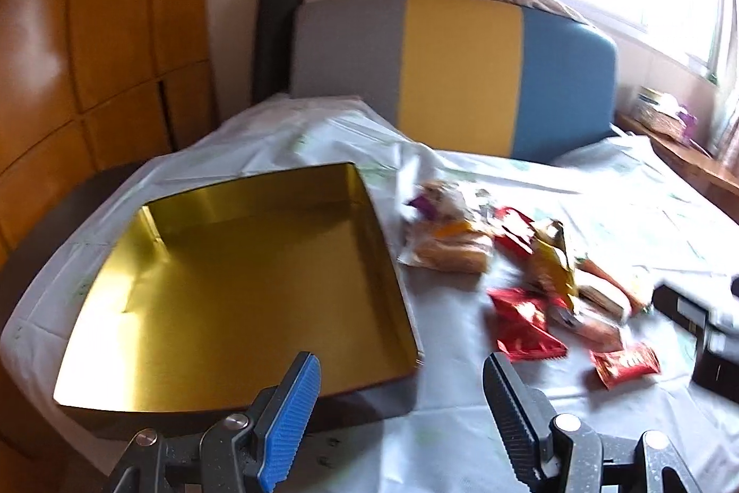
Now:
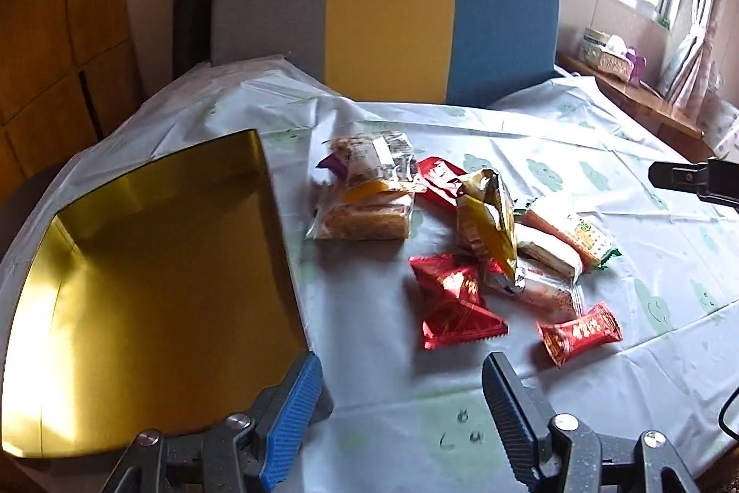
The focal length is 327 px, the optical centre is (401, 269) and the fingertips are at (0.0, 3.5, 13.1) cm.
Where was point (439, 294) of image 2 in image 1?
[512, 319]
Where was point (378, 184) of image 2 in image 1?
[464, 224]
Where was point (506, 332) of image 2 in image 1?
[565, 355]
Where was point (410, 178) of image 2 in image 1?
[490, 222]
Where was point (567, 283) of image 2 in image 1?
[616, 321]
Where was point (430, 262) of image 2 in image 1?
[505, 294]
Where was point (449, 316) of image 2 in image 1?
[519, 338]
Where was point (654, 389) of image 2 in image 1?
[687, 419]
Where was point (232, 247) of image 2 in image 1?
[327, 263]
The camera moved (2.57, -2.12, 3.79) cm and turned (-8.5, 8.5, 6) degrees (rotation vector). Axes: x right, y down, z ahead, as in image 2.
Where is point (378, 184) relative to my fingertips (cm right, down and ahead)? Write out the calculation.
In image 1: (464, 224)
Lens distortion: too large to triangulate
Estimated depth ≈ 24.8 cm
Right of the camera ≈ -1.8 cm
Down from the camera ≈ -6.6 cm
From the fingertips = (right, down, depth) - fingertips = (-1.8, -6.6, 24.8) - (0.0, 3.5, 13.1) = (-1.8, -10.1, 11.7) cm
If I closed now, would that point be between the fingertips? no
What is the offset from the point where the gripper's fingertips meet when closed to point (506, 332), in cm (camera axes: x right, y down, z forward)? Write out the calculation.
In image 1: (565, 355)
Lens distortion: too large to triangulate
Estimated depth ≈ 19.8 cm
Right of the camera ≈ 6.7 cm
Down from the camera ≈ 4.0 cm
From the fingertips = (right, down, depth) - fingertips = (6.7, 4.0, 19.8) - (0.0, 3.5, 13.1) = (6.7, 0.5, 6.7) cm
If I closed now, would that point be between the fingertips? no
